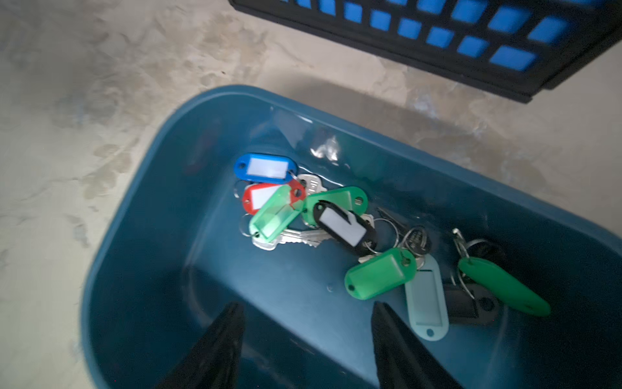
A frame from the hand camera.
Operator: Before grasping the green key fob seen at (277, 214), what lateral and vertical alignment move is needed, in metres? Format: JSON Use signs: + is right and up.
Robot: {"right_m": -0.024, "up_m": 0.001}
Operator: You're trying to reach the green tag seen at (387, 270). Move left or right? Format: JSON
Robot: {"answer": "right"}
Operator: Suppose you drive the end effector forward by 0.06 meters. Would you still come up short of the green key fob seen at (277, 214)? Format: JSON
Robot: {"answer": true}
